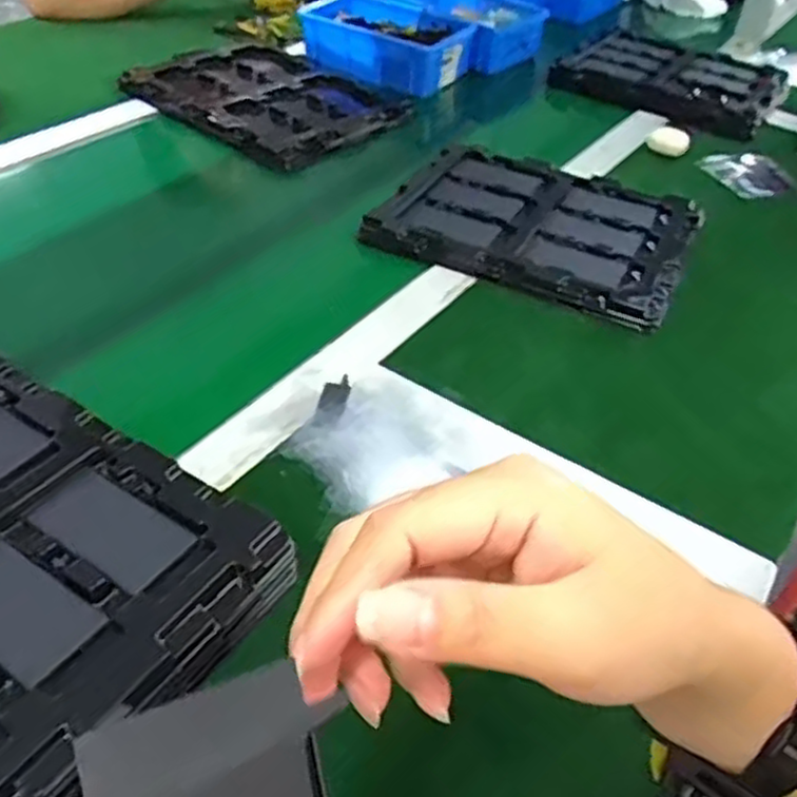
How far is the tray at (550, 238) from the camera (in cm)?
72.2
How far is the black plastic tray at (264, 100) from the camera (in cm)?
88.8
